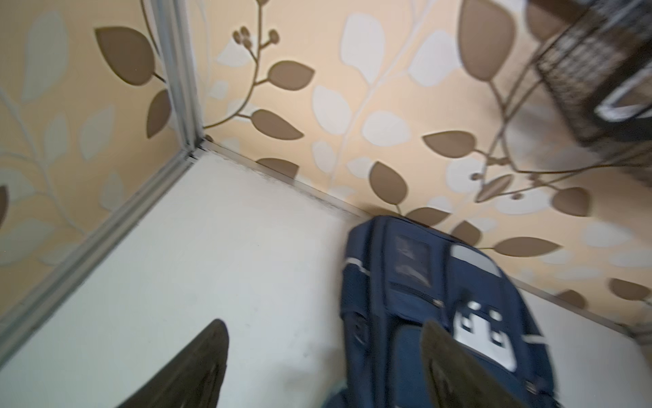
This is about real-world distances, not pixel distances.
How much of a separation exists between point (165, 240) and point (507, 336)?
58.8 centimetres

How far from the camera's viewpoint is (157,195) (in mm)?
390

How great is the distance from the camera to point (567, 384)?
0.424 metres

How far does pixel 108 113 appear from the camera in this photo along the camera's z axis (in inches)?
12.09

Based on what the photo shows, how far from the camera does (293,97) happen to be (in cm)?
41.7

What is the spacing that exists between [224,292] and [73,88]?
30.0 cm

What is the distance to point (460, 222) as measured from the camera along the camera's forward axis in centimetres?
51.2

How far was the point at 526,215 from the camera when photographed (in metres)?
0.451

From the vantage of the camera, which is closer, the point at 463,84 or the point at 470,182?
the point at 463,84

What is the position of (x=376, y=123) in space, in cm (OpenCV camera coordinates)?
(9.3, -13.6, 41.5)

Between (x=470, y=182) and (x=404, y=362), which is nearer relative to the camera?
(x=404, y=362)

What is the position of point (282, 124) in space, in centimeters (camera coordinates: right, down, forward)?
(-8.7, -14.9, 46.1)

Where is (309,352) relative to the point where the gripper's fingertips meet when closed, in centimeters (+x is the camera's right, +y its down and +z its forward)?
(-2.3, 15.6, 24.0)

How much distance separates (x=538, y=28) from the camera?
0.897 feet

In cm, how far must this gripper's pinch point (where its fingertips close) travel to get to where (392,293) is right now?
28.9

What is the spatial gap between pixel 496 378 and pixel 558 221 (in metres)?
0.306

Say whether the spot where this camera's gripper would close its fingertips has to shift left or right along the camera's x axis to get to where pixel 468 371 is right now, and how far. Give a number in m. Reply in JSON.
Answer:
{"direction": "right", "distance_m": 0.042}

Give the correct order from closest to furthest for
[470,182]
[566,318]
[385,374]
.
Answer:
1. [385,374]
2. [470,182]
3. [566,318]

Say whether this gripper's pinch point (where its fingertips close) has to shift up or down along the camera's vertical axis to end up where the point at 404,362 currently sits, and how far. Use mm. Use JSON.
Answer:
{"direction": "down", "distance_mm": 136}

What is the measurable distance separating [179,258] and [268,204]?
0.179 meters

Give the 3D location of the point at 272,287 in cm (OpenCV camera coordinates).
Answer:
(-8.7, 13.2, 37.8)

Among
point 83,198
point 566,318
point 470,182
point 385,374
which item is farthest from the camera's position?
point 566,318

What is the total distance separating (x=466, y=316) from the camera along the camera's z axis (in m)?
0.373

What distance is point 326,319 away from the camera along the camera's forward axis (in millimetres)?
368

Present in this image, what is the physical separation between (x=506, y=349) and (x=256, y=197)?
507 millimetres

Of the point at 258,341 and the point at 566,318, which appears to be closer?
the point at 258,341

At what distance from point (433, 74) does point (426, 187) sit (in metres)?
0.201
